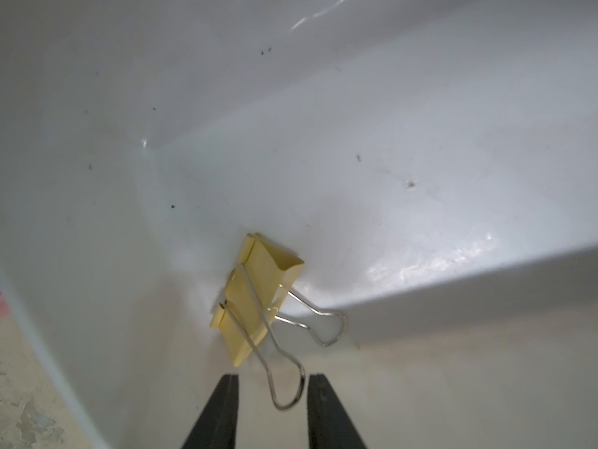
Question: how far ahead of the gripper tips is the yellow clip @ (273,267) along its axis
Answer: about 0.031 meters

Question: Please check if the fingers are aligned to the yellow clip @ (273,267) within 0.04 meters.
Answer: yes

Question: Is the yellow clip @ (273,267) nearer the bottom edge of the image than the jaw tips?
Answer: no

